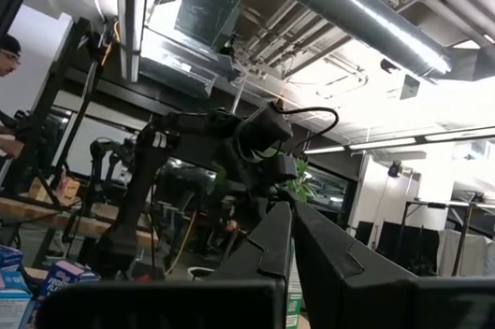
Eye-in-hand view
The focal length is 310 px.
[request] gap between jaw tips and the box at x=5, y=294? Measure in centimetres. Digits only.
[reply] 44.6
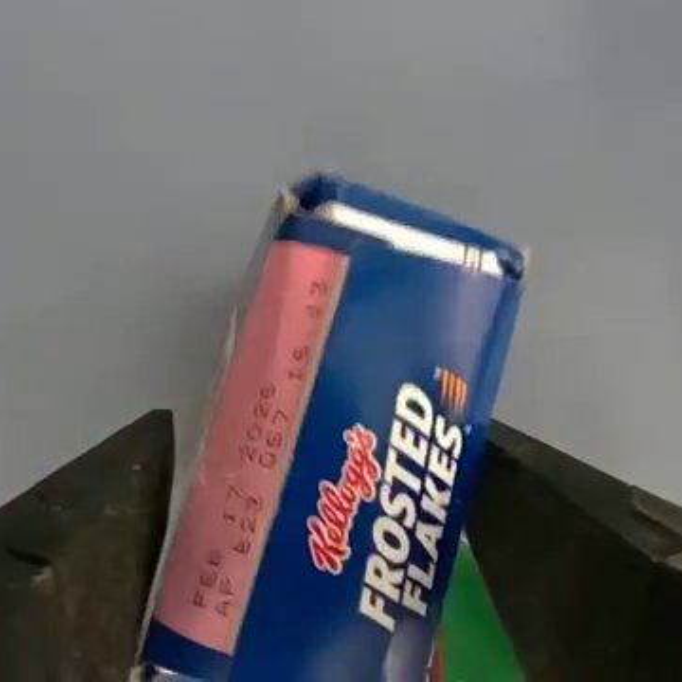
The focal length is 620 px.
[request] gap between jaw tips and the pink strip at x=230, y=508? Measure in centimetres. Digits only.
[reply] 3.2
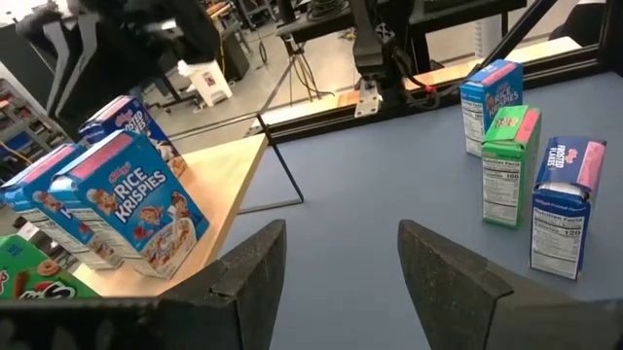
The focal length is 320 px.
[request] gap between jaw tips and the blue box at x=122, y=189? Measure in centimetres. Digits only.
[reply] 23.8
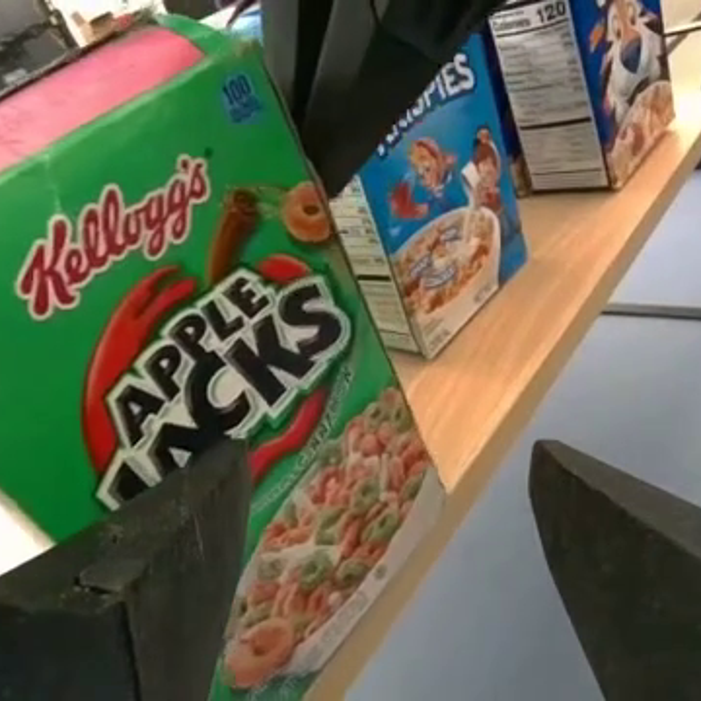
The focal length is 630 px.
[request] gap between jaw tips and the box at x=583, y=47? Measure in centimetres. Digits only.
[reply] 20.7
